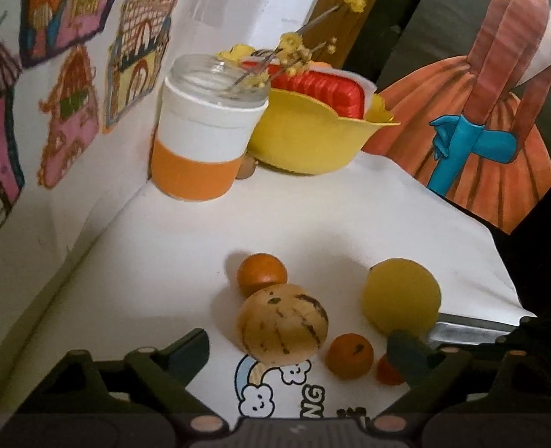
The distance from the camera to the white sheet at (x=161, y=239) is 21 centimetres.
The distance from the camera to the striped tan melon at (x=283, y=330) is 15 centimetres.
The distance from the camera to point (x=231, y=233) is 24 centimetres.
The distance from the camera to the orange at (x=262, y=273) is 20 centimetres.
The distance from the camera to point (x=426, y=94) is 60 centimetres.
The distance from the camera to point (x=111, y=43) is 12 centimetres.
